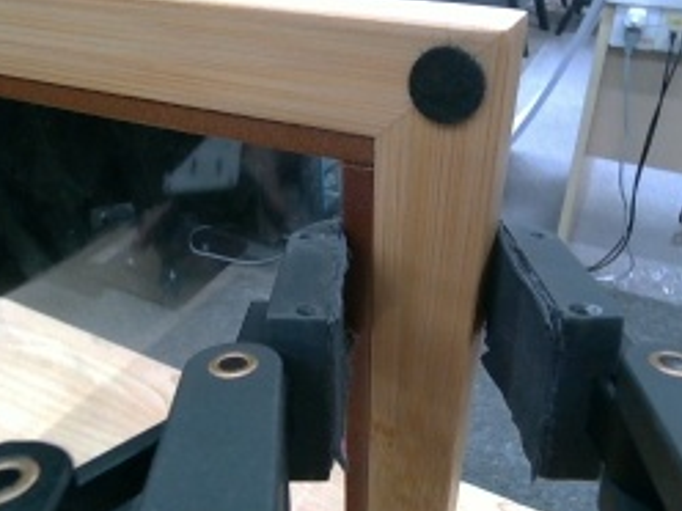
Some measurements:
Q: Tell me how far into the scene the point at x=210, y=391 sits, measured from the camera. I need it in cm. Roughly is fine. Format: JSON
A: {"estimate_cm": 7}
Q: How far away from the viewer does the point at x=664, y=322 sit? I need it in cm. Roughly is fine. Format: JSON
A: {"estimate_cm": 138}
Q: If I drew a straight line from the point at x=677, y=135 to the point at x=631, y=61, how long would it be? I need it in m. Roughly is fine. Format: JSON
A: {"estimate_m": 0.20}
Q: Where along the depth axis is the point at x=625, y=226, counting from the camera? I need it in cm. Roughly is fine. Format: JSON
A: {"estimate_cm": 168}
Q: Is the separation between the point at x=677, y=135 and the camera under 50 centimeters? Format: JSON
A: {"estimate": false}
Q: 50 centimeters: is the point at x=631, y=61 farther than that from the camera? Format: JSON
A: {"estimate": true}
